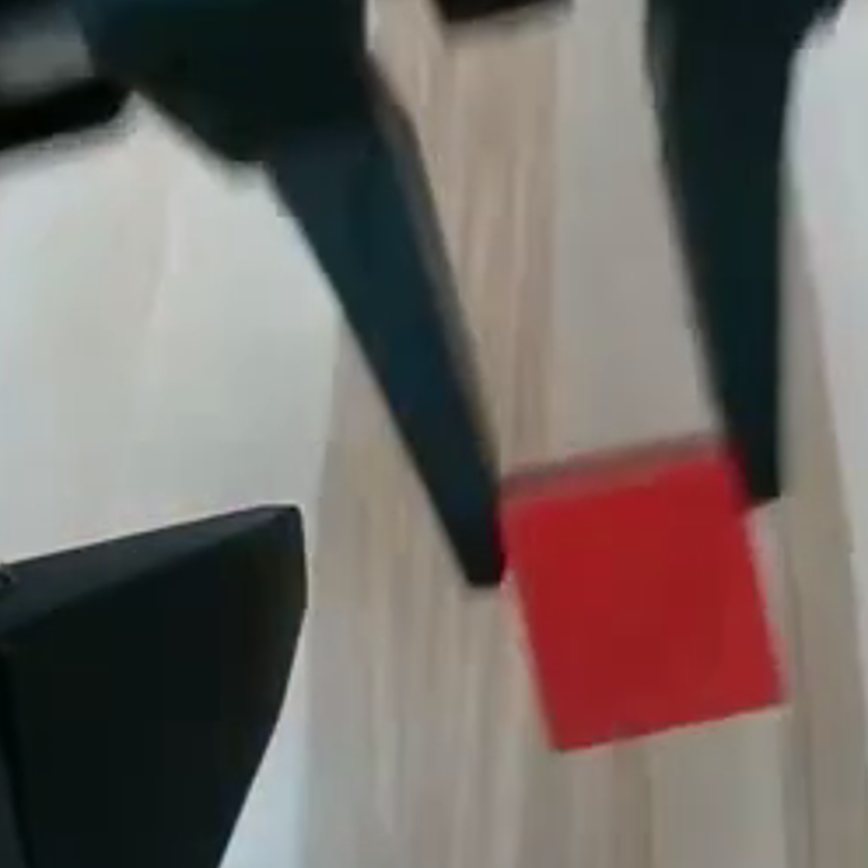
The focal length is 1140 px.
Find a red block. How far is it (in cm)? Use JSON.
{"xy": [628, 547], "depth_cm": 13.3}
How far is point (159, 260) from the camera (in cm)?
25.8
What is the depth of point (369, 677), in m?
0.214
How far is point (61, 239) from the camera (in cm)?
26.1
